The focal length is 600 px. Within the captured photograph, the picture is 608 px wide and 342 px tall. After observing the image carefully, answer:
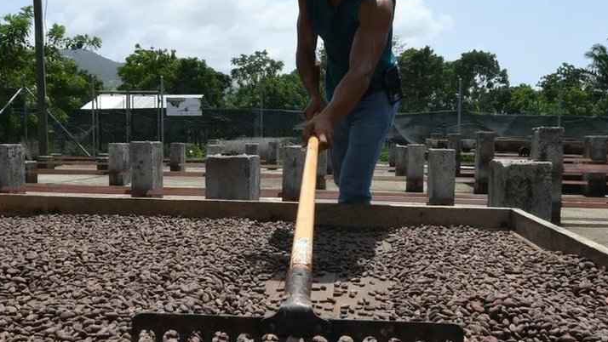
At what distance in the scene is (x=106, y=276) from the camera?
266 cm

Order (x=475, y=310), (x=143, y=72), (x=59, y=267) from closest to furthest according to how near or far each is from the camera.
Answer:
(x=475, y=310) < (x=59, y=267) < (x=143, y=72)

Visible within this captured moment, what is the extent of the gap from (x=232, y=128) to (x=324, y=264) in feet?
46.5

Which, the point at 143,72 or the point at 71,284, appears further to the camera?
the point at 143,72

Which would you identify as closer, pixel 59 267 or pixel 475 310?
pixel 475 310

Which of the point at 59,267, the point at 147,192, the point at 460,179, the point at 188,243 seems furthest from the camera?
the point at 460,179

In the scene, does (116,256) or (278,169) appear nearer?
(116,256)

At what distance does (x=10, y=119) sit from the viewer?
1537cm

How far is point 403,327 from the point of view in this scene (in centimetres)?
159

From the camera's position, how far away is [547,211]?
4.51 meters

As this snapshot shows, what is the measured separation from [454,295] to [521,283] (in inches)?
15.0

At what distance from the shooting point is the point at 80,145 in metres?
15.0

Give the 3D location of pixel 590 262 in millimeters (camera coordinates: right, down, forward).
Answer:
(1361, 434, 2827)

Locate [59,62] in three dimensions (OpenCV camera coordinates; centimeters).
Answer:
(-930, -413, 2277)

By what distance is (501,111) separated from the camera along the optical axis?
44.9 metres

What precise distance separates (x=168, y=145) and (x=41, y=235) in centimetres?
1429

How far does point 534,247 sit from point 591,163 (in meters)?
6.96

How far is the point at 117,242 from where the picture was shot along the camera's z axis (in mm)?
3298

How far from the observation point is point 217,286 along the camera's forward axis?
2.56m

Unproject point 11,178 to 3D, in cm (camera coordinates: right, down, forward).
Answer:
(-333, 8, 687)

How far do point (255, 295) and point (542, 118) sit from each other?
54.4 feet

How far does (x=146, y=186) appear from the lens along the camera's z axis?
669 centimetres

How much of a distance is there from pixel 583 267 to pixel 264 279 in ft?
4.86
